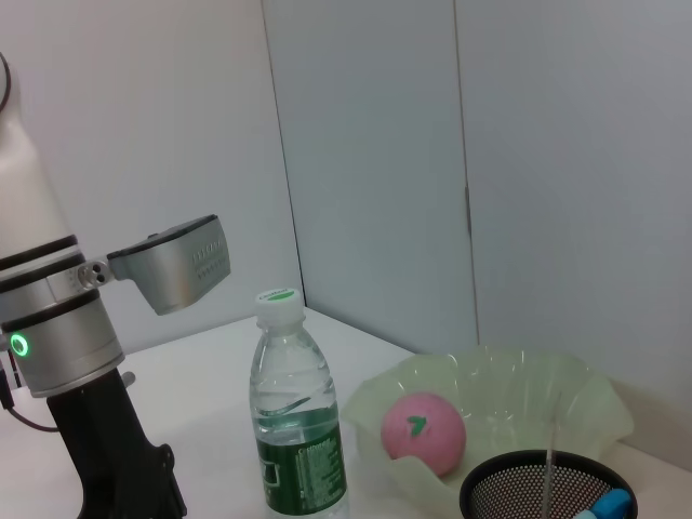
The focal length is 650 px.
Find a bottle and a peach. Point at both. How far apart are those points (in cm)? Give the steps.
Bottle: pixel (292, 423), depth ≈ 43.2 cm
Peach: pixel (422, 429), depth ≈ 49.9 cm
Offset across the image ≈ 9.5 cm
Depth offset = 49.9 - 43.2 = 6.7 cm
Straight-line distance = sqrt(offset across the image^2 + depth offset^2) = sqrt(9.5^2 + 6.7^2) = 11.6 cm
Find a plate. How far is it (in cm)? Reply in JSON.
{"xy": [540, 378], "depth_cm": 57.4}
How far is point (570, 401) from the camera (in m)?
0.546
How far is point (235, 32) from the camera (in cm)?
87.4
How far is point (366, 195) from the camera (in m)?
0.775
